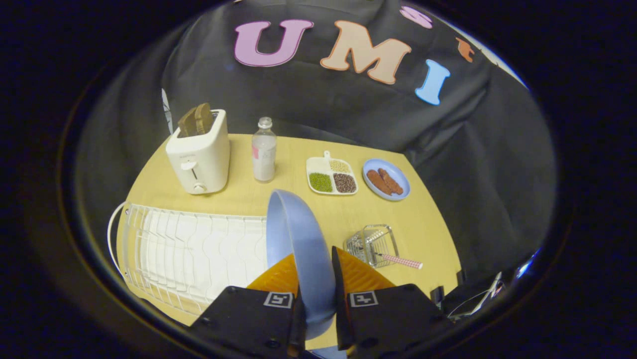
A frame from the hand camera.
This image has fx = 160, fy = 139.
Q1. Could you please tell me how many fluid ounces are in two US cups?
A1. 16 fluid ounces

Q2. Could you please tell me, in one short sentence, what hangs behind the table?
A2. A dark fabric backdrop with colourful letters on it hangs behind the table.

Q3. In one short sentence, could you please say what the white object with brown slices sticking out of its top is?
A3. It is a toaster.

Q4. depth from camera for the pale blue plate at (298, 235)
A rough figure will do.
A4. Roughly 10 centimeters.

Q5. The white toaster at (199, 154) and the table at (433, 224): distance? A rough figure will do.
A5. approx 75 centimeters

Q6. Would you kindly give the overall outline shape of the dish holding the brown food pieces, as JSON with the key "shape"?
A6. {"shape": "round"}

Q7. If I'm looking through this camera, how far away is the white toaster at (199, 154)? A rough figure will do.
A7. The depth is 27 centimeters.

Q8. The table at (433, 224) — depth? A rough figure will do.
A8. The depth is 49 centimeters.

